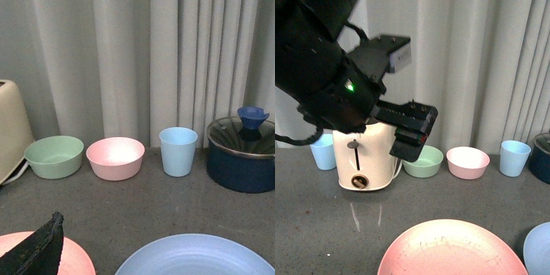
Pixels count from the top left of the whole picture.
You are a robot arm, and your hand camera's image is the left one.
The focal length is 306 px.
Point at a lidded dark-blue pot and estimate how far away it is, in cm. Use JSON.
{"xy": [250, 159], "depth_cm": 53.3}
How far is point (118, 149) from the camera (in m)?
0.671
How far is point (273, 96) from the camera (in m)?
0.662
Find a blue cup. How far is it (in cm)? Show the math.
Position in the image: (178, 151)
Edges: (178, 127), (178, 177)
Apparent span = 177 − 127 = 50 px
Actual span ≈ 10.4 cm
Distance from the camera = focal length × actual span / apparent span = 306 × 10.4 / 50 = 63.6 cm
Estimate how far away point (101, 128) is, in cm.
72.3
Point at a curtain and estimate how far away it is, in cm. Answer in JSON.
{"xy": [147, 48], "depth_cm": 63.8}
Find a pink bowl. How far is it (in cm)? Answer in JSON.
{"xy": [116, 158], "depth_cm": 66.7}
